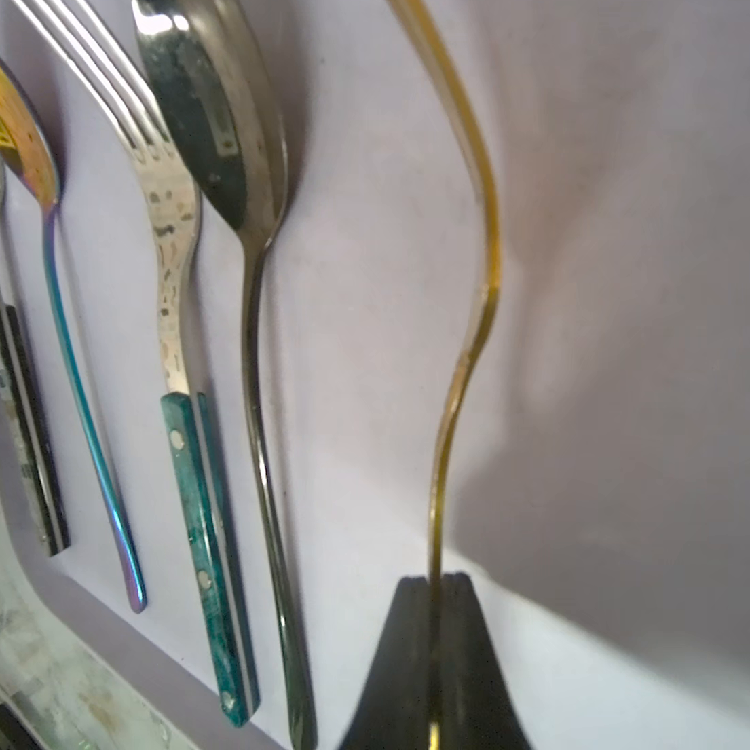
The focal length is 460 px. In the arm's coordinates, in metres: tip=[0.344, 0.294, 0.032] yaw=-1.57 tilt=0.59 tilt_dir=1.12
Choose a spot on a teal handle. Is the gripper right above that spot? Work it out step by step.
Teal handle: pixel (203, 497)
Where the gripper would land: (463, 569)
Error right in the image ≈ -0.084 m
Error up in the image ≈ -0.004 m
Image right, in the arm's axes = (cos(yaw), sin(yaw)) = (cos(-1.57), sin(-1.57)) = (0.001, -1.000)
Image up, in the arm's axes = (-sin(yaw), cos(yaw)) = (1.000, 0.001)
Move = error right * image right + error up * image up = -0.084 * (0.001, -1.000) + (-0.004) * (1.000, 0.001) = (-0.004, 0.084) m
Target = tip + move = (0.344, 0.294) + (-0.004, 0.084) = (0.340, 0.378) m
Distance to move = sqrt((-0.004)^2 + 0.084^2) = 0.084 m
Lined up (within 0.02 m)? 0.084 >= 0.02, so no
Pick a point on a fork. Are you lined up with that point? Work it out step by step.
Fork: pixel (86, 47)
Where the gripper would land: (463, 569)
Error right in the image ≈ -0.115 m
Error up in the image ≈ 0.117 m
Image right, in the arm's axes = (cos(yaw), sin(yaw)) = (cos(-1.57), sin(-1.57)) = (0.001, -1.000)
Image up, in the arm's axes = (-sin(yaw), cos(yaw)) = (1.000, 0.001)
Move = error right * image right + error up * image up = -0.115 * (0.001, -1.000) + 0.117 * (1.000, 0.001) = (0.117, 0.115) m
Target = tip + move = (0.344, 0.294) + (0.117, 0.115) = (0.461, 0.409) m
Distance to move = sqrt(0.117^2 + 0.115^2) = 0.164 m
Lined up (within 0.02 m)? 0.164 >= 0.02, so no
